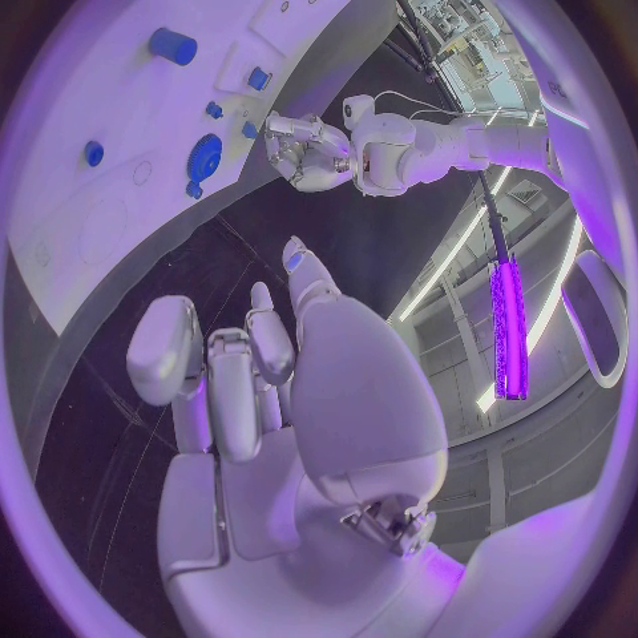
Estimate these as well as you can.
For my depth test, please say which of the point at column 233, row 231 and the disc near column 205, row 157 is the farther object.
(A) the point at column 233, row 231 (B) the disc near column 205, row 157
(A)
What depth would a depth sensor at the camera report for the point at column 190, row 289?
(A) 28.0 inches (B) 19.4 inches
(A)
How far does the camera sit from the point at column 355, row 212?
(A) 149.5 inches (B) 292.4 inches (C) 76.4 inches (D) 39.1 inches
(D)
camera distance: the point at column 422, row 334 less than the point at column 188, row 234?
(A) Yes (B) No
(B)
